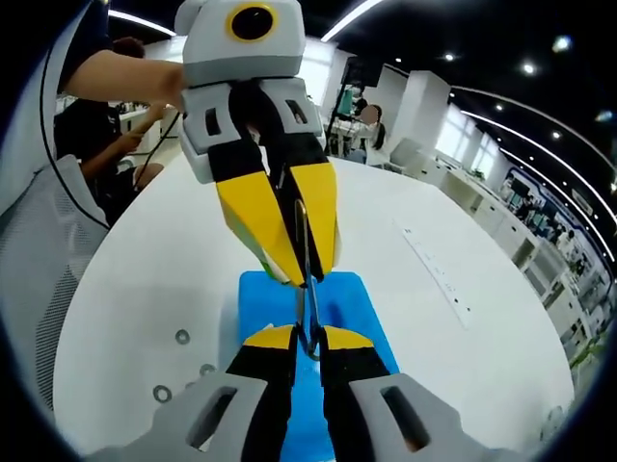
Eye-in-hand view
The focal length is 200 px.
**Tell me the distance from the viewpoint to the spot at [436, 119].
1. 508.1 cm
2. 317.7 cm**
2

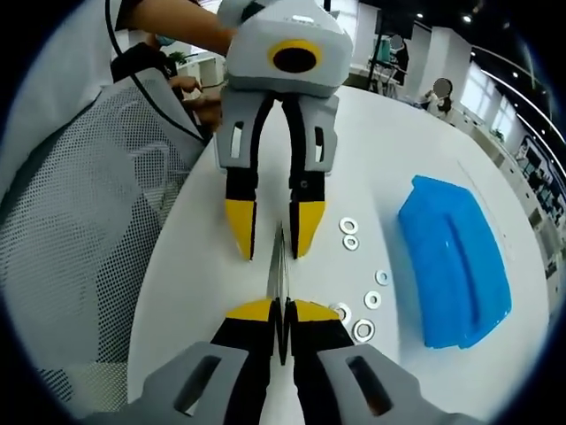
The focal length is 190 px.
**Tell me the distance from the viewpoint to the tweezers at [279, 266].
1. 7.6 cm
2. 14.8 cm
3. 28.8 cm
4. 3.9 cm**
2

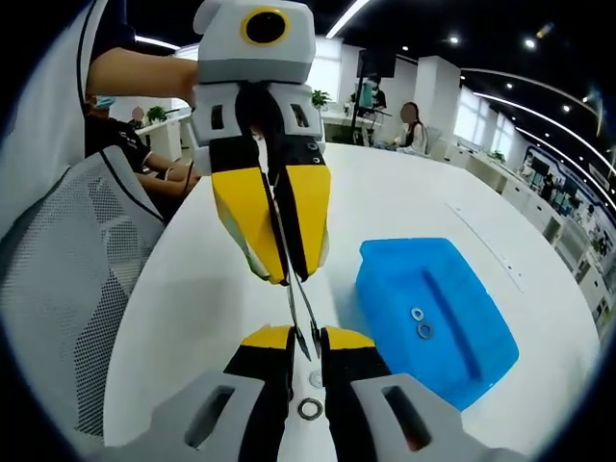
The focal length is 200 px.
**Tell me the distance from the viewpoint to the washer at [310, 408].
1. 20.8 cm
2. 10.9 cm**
2

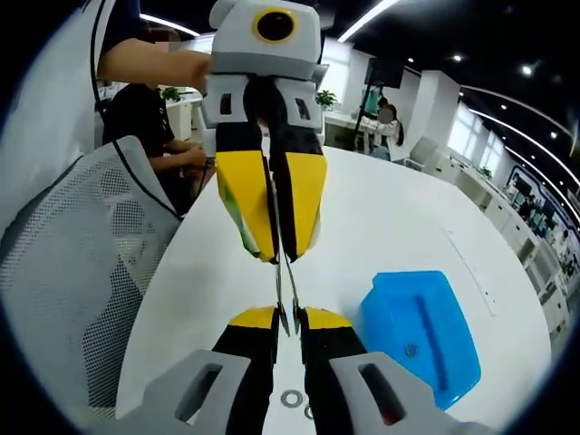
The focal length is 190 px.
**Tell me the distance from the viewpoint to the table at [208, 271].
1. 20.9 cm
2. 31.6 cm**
1

